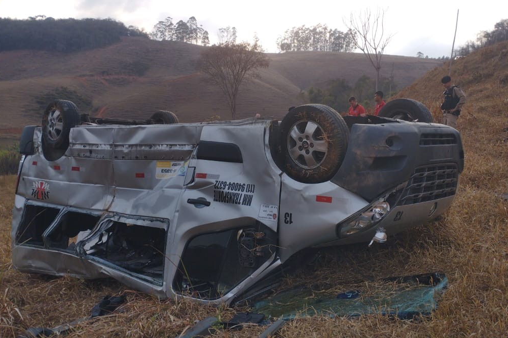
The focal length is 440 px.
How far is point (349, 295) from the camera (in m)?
3.387
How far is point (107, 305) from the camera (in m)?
3.834
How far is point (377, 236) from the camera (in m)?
3.340
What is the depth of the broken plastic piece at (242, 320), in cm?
318.2
